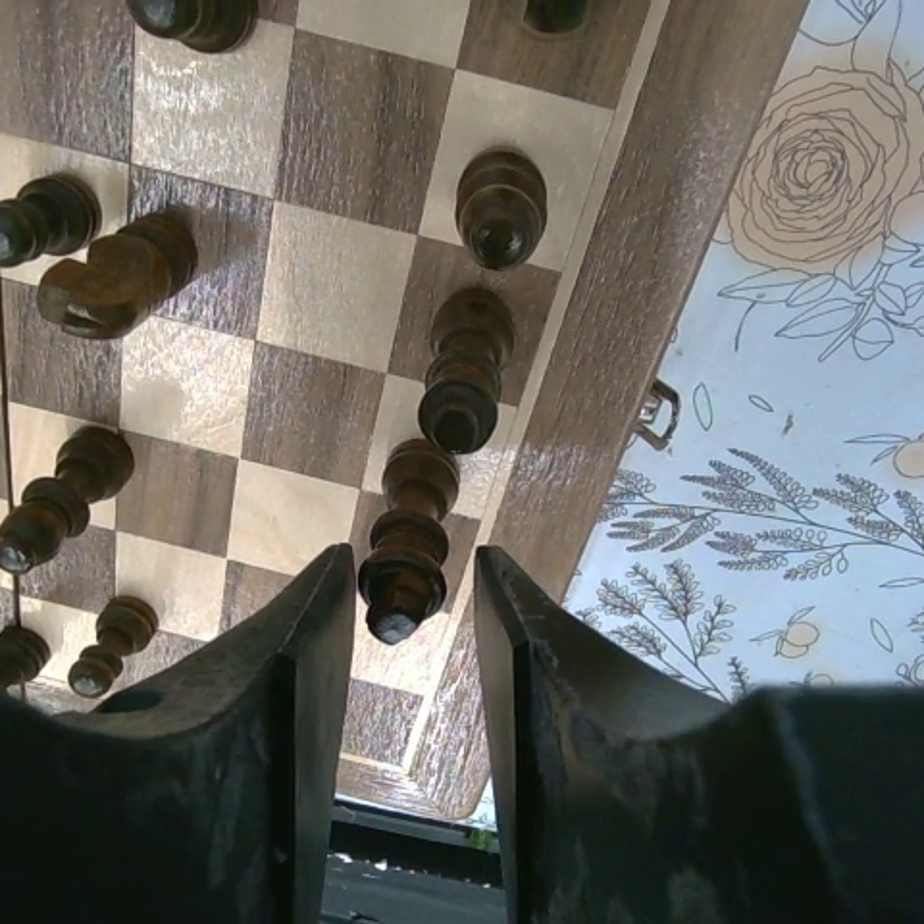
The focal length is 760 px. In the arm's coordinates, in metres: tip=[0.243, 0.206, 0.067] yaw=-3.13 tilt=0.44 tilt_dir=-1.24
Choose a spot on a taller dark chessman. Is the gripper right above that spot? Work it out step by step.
Taller dark chessman: pixel (95, 462)
Where the gripper would land: (408, 568)
Offset right in the picture ≈ -0.076 m
Offset up in the picture ≈ 0.010 m
Picture right, in the arm's axes = (cos(yaw), sin(yaw)) = (cos(-3.13), sin(-3.13)) = (-1.000, -0.012)
Picture up, in the arm's axes = (-sin(yaw), cos(yaw)) = (0.012, -1.000)
Move = offset right * picture right + offset up * picture up = -0.076 * (-1.000, -0.012) + 0.010 * (0.012, -1.000) = (0.076, -0.009) m
Target = tip + move = (0.243, 0.206) + (0.076, -0.009) = (0.319, 0.197) m
Distance to move = sqrt(0.076^2 + (-0.009)^2) = 0.077 m
Lined up (within 0.02 m)? 0.077 >= 0.02, so no
